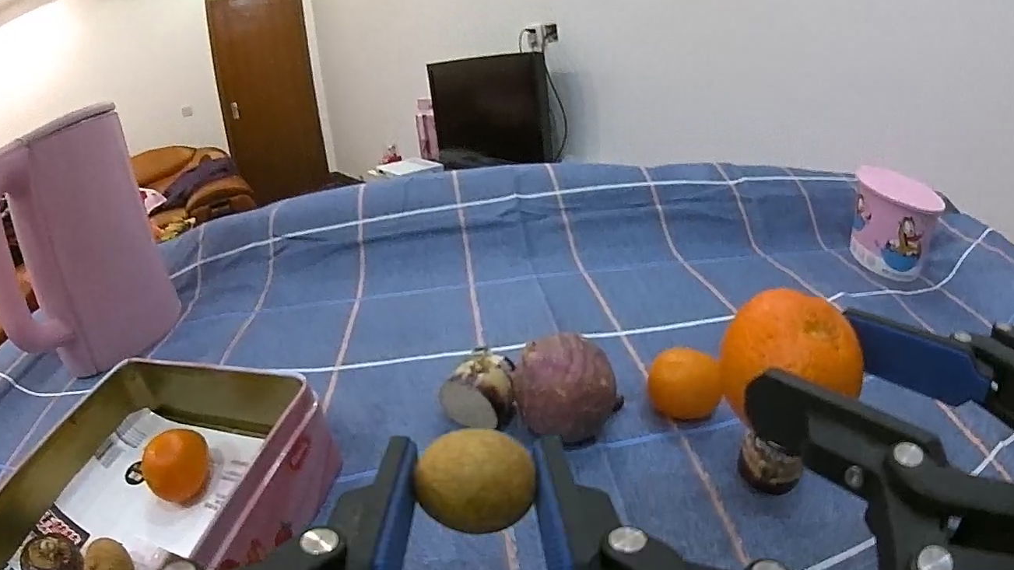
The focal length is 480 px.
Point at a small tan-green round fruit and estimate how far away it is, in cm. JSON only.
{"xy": [476, 474], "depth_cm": 10.2}
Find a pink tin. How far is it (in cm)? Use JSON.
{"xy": [878, 236], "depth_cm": 31.4}
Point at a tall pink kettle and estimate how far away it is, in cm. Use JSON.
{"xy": [108, 302], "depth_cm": 30.7}
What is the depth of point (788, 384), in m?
0.092
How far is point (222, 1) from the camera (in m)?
2.957
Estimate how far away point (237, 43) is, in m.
3.221
